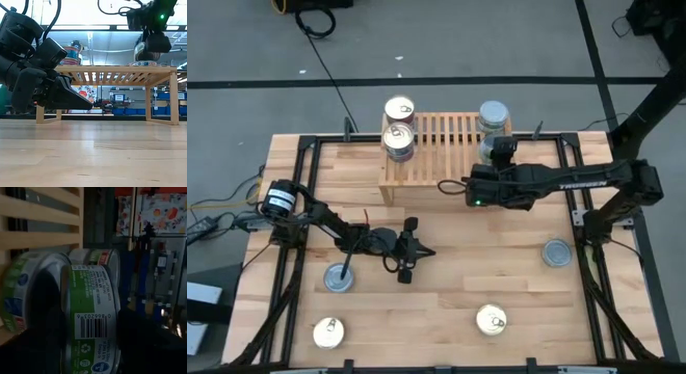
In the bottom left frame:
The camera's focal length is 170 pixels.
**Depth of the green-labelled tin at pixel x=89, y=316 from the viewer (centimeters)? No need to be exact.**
Around 9 centimeters.

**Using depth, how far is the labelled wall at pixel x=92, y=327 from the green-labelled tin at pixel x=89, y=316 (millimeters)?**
~6 millimeters

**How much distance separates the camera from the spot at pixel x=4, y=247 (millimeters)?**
Depth: 130 millimeters.

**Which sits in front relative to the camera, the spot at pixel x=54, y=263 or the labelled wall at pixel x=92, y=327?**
Should be the labelled wall at pixel x=92, y=327.

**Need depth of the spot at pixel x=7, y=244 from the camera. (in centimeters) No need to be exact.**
Approximately 13 centimeters.

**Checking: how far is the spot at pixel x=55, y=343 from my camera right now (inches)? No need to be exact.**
Somewhere near 3 inches.

